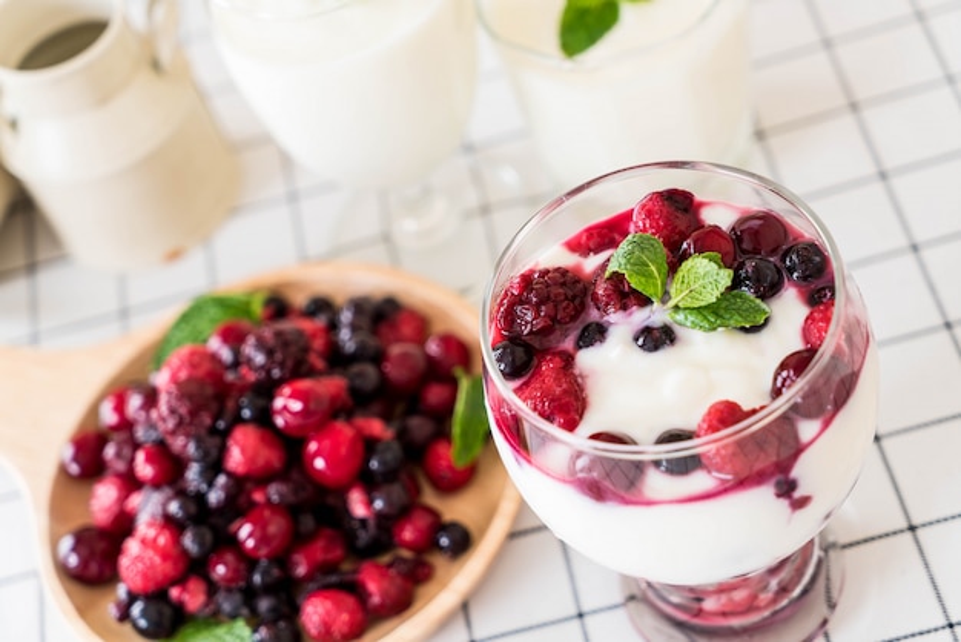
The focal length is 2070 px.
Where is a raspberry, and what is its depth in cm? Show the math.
Location: (746, 446)
Endpoints: (696, 435), (797, 450)
Apparent size = √((797 - 696)² + (450 - 435)²) = 102 px
Physical size ≈ 2.1 cm
Depth = focal length · physical size / apparent size = 2070 · 2.1 / 102 = 42.6 cm
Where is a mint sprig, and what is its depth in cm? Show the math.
Location: (686, 286)
Endpoints: (614, 251), (763, 321)
Apparent size = √((763 - 614)² + (321 - 251)²) = 165 px
Physical size ≈ 3.6 cm
Depth = focal length · physical size / apparent size = 2070 · 3.6 / 165 = 45.2 cm
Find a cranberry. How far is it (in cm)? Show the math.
Location: (333, 455)
Endpoints: (324, 486), (344, 421)
Apparent size = √((344 - 324)² + (486 - 421)²) = 68 px
Physical size ≈ 1.8 cm
Depth = focal length · physical size / apparent size = 2070 · 1.8 / 68 = 54.8 cm
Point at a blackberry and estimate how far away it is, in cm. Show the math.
Location: (541, 301)
Endpoints: (498, 320), (587, 284)
Apparent size = √((587 - 498)² + (320 - 284)²) = 96 px
Physical size ≈ 2.1 cm
Depth = focal length · physical size / apparent size = 2070 · 2.1 / 96 = 45.3 cm
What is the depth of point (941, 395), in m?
0.551
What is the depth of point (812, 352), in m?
0.435
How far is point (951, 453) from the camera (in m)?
0.539
